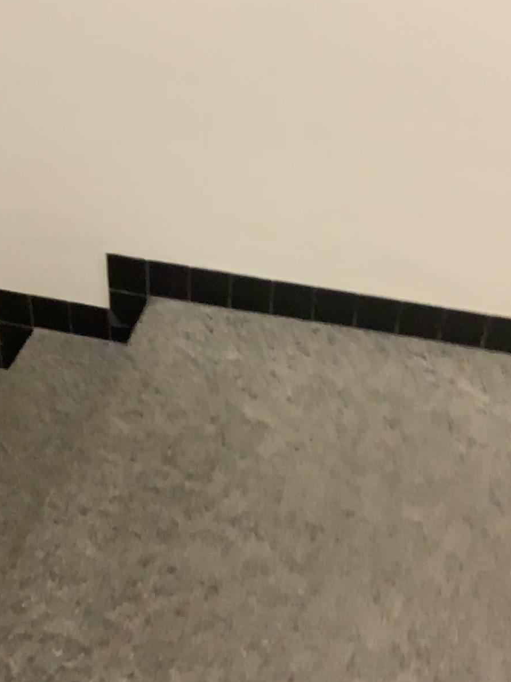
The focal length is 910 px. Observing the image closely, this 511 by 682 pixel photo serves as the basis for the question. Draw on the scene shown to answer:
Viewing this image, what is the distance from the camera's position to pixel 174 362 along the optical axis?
6.63ft

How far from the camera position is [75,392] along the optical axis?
2.15 metres

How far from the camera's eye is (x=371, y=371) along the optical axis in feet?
6.59

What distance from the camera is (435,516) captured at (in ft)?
5.53

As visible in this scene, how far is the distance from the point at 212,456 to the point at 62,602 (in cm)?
42

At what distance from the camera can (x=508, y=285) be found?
1.98m

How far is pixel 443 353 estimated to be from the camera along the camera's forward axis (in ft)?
6.77

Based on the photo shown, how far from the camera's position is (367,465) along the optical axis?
70.2 inches

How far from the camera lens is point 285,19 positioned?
1.73 m

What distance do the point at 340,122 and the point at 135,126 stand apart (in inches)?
16.9

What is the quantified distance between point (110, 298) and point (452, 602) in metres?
1.11

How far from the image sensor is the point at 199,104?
1.87m

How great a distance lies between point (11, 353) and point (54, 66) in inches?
30.4

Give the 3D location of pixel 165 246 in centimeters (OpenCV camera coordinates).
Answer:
(-20, -21, 210)

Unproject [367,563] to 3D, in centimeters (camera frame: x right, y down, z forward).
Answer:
(20, 39, 159)

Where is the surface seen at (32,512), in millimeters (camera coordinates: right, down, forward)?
(-442, 341, 1810)

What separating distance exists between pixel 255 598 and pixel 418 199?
2.90ft
